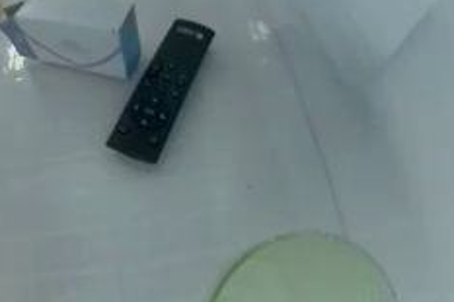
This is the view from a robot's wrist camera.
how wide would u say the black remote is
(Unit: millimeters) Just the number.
47
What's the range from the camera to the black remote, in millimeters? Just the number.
267
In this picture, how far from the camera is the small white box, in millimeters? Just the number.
238
